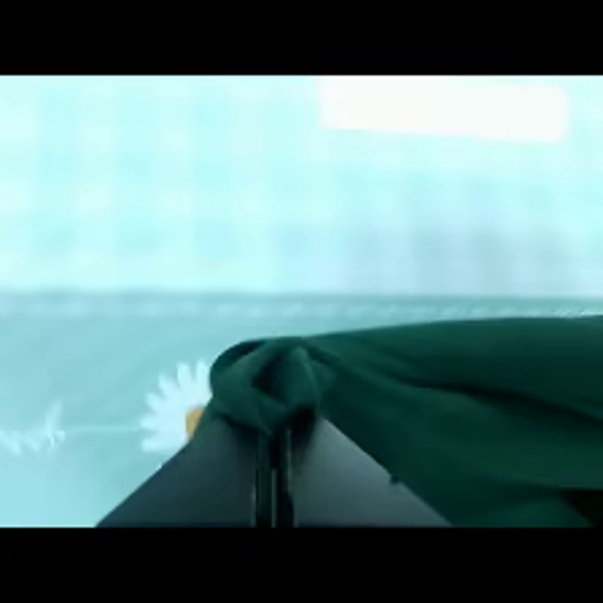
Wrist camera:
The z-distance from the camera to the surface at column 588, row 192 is 77.2 centimetres.
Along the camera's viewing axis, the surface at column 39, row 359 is 57.0 centimetres out.
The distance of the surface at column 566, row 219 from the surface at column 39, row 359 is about 59.5 centimetres.
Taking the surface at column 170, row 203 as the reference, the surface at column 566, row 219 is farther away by 10.8 centimetres.
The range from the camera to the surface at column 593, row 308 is 72.5 centimetres.
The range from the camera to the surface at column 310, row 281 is 65.3 centimetres.
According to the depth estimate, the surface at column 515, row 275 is 71.3 centimetres from the camera.
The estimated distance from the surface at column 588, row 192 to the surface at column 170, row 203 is 49.4 centimetres.
